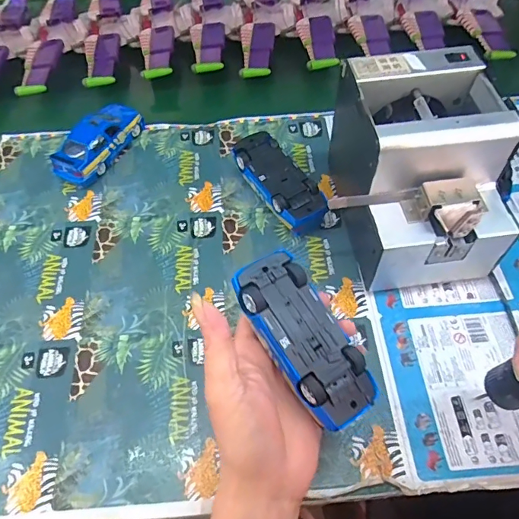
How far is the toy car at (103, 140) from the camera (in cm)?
54.2
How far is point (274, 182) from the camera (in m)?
0.469
